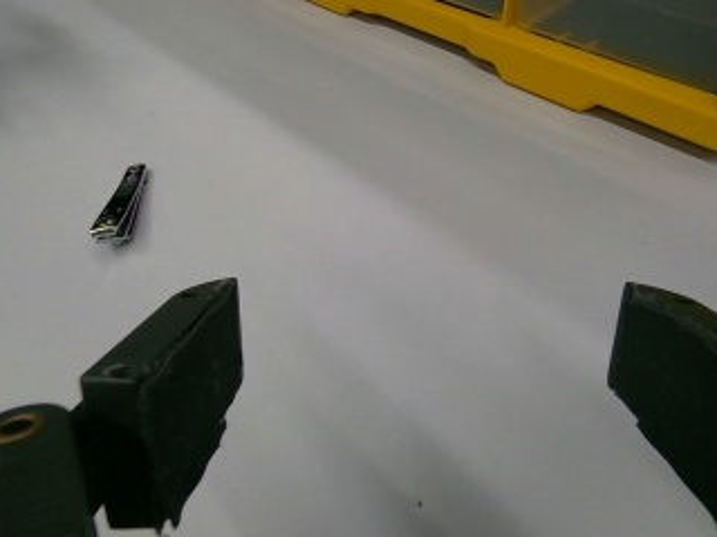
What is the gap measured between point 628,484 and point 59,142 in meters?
0.31

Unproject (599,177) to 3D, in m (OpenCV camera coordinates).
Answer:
(0.109, -0.041, 0.216)

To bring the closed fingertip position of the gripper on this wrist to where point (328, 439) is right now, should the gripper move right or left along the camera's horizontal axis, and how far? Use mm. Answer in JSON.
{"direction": "left", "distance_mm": 23}

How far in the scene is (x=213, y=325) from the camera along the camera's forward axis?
82 millimetres

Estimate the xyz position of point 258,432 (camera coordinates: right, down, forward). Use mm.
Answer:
(-31, 52, 155)

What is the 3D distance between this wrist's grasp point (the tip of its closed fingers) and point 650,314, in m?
0.05

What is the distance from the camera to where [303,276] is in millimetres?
195

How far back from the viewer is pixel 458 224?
0.672ft

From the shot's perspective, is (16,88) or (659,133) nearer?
(659,133)

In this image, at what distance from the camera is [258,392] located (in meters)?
0.16

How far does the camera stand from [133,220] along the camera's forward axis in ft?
0.73

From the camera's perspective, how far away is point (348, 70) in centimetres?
29.9

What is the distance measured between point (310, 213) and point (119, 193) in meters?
0.09

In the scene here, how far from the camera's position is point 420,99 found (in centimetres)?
27.0

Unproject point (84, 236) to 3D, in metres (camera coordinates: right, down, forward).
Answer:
(-0.124, -0.015, 0.224)

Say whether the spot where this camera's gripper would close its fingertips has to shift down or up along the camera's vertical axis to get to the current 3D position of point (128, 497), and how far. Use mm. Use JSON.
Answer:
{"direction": "down", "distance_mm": 24}

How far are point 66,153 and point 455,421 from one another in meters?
0.25

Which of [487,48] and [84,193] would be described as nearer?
[84,193]

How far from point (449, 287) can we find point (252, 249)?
0.08 metres

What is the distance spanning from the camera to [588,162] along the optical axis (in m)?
0.22

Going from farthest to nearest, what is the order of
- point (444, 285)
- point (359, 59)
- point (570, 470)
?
1. point (359, 59)
2. point (444, 285)
3. point (570, 470)

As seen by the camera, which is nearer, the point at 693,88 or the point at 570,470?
the point at 570,470

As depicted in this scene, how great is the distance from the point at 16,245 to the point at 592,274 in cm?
24.7

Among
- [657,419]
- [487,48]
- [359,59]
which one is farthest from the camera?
[359,59]

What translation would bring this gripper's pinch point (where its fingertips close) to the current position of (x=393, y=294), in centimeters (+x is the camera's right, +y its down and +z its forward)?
(0.0, 0.3, 7.3)

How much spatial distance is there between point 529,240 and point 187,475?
16.1 centimetres

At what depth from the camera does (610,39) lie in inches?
9.12
